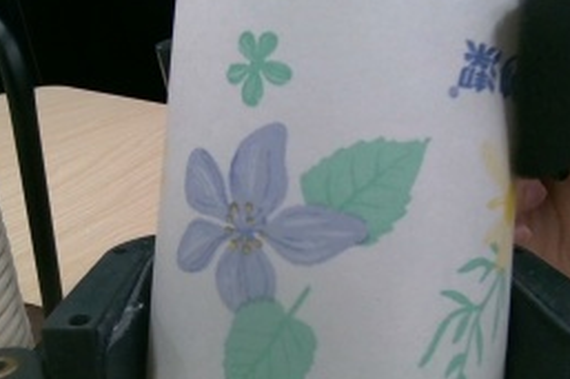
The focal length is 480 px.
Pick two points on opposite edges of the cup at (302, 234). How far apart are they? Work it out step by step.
Physical size ~ 4.4 cm
Endpoints: (161, 230), (511, 242)
Size in the image = sqrt((511 - 161)**2 + (242 - 230)**2) = 350 px
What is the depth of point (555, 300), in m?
0.064
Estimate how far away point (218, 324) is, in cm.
5.6
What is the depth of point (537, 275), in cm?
7.0
